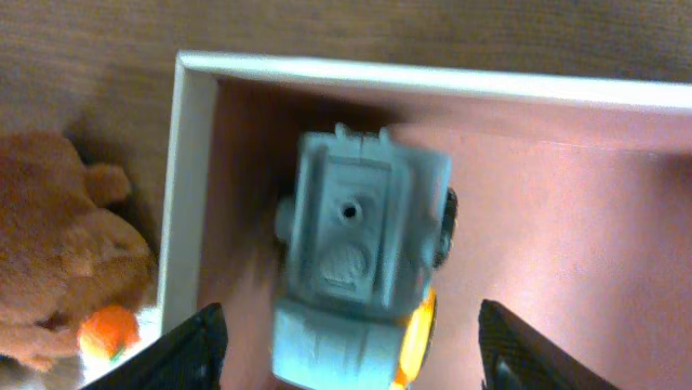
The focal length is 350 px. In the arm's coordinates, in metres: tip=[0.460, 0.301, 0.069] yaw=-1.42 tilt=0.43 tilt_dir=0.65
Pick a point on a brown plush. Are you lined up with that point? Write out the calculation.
Brown plush: pixel (78, 260)
Where the gripper would land: (344, 317)
Offset right in the image ≈ -0.123 m
Offset up in the image ≈ 0.003 m
Image right, in the arm's axes = (cos(yaw), sin(yaw)) = (cos(-1.42), sin(-1.42)) = (0.150, -0.989)
Image up, in the arm's axes = (-sin(yaw), cos(yaw)) = (0.989, 0.150)
Move = offset right × image right + offset up × image up = -0.123 × (0.150, -0.989) + 0.003 × (0.989, 0.150) = (-0.015, 0.122) m
Goal = tip + move = (0.460, 0.301) + (-0.015, 0.122) = (0.445, 0.423) m
Distance to move = √((-0.015)² + 0.122²) = 0.123 m
Lined up (within 0.02 m)? 0.123 ≥ 0.02, so no
